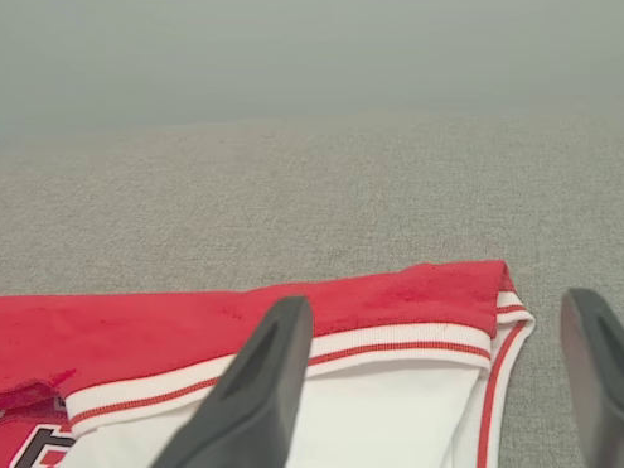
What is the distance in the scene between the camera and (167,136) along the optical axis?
1.748 ft

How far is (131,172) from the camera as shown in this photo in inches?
18.45

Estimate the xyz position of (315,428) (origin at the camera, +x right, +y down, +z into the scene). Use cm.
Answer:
(0.1, 7.1, 22.9)

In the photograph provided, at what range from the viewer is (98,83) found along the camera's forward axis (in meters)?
0.940

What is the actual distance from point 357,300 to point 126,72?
0.747 m

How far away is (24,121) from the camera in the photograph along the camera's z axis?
101.5cm

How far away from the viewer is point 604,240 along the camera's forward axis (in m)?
0.294

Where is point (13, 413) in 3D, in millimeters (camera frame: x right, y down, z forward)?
(-124, 76, 284)

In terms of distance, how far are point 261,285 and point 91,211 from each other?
0.529ft

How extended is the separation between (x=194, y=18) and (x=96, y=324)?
626mm

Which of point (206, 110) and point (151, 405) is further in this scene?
point (206, 110)

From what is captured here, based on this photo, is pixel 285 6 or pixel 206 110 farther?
pixel 206 110

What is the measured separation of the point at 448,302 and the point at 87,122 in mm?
850

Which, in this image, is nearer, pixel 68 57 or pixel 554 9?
pixel 554 9

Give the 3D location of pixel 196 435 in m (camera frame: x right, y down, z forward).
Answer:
(-0.014, 0.025, 0.080)

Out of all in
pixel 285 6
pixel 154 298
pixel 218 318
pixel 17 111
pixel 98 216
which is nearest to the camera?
pixel 218 318

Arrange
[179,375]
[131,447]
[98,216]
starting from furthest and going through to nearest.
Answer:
[98,216] > [179,375] > [131,447]

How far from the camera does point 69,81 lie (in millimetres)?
952

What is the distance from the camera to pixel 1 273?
382 millimetres

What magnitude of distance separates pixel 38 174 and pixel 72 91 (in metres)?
0.501

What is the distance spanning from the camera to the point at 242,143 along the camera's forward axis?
1.597ft

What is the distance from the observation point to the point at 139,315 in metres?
0.297

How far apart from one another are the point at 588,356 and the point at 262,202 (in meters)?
0.314
